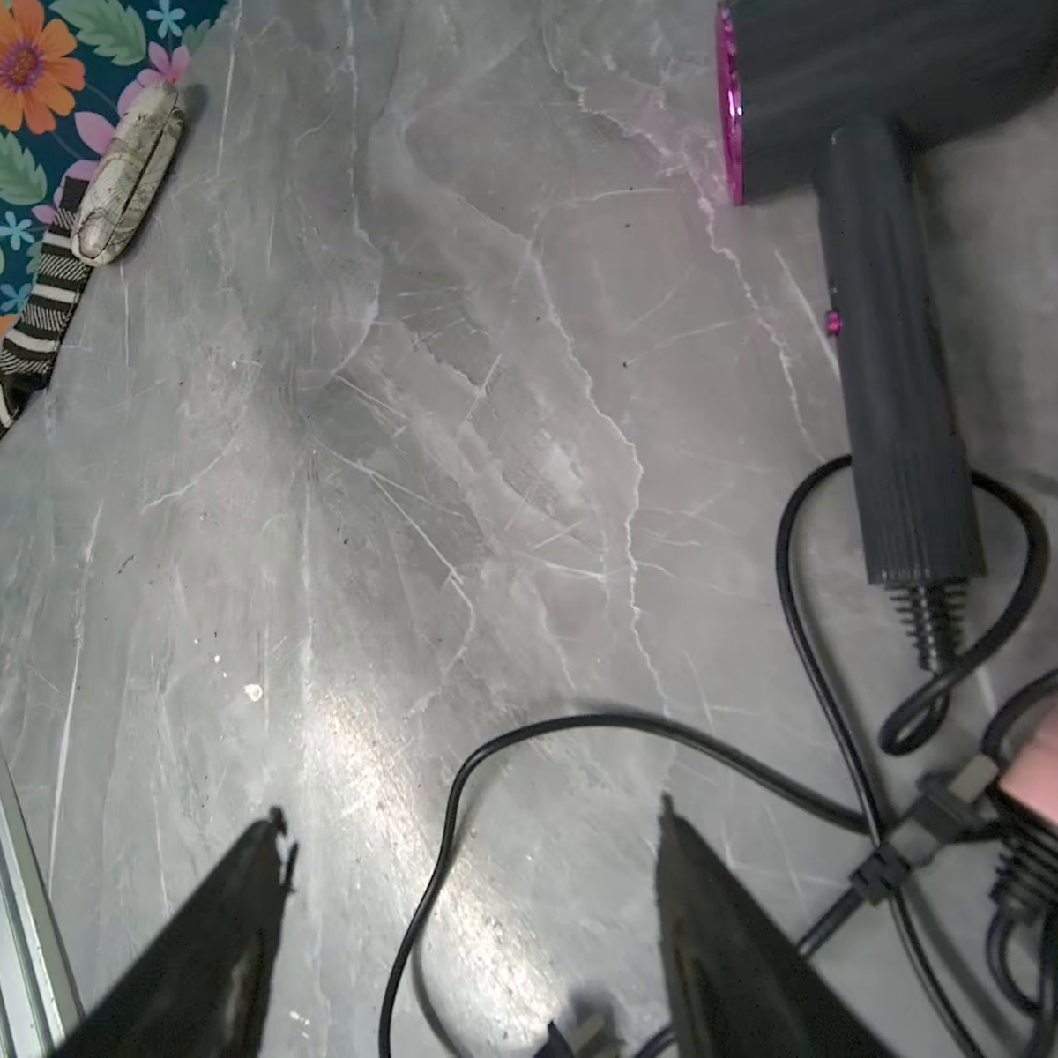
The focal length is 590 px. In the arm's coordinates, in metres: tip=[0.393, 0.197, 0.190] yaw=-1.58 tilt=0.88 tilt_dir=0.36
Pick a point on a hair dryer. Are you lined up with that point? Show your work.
Hair dryer: pixel (853, 82)
Where the gripper would land, going straight down: (622, 784)
Offset right in the image ≈ 0.111 m
Offset up in the image ≈ 0.223 m
Image right, in the arm's axes = (cos(yaw), sin(yaw)) = (cos(-1.58), sin(-1.58)) = (-0.009, -1.000)
Image up, in the arm's axes = (-sin(yaw), cos(yaw)) = (1.000, -0.009)
Move = offset right * image right + offset up * image up = 0.111 * (-0.009, -1.000) + 0.223 * (1.000, -0.009) = (0.222, -0.113) m
New position = tip + move = (0.393, 0.197) + (0.222, -0.113) = (0.615, 0.084) m
Distance to move = sqrt(0.222^2 + (-0.113)^2) = 0.249 m
Lined up (within 0.02 m)? 0.249 >= 0.02, so no
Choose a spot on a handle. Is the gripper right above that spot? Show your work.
Handle: pixel (906, 446)
Where the gripper would land, going straight down: (622, 784)
Offset right in the image ≈ 0.111 m
Offset up in the image ≈ 0.106 m
Image right, in the arm's axes = (cos(yaw), sin(yaw)) = (cos(-1.58), sin(-1.58)) = (-0.009, -1.000)
Image up, in the arm's axes = (-sin(yaw), cos(yaw)) = (1.000, -0.009)
Move = offset right * image right + offset up * image up = 0.111 * (-0.009, -1.000) + 0.106 * (1.000, -0.009) = (0.105, -0.112) m
New position = tip + move = (0.393, 0.197) + (0.105, -0.112) = (0.498, 0.085) m
Distance to move = sqrt(0.105^2 + (-0.112)^2) = 0.154 m
Lined up (within 0.02 m)? 0.154 >= 0.02, so no
